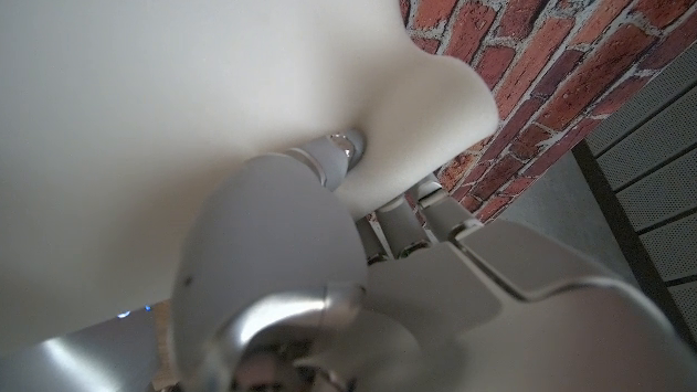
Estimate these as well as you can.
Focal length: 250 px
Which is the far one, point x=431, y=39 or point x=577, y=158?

point x=577, y=158

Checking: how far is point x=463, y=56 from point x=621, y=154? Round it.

49 inches

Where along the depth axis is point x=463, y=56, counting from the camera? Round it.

18 inches

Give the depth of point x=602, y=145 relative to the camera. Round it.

49 inches

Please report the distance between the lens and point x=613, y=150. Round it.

47 inches

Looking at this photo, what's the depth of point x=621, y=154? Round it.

46 inches

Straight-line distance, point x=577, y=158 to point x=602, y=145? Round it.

5 inches

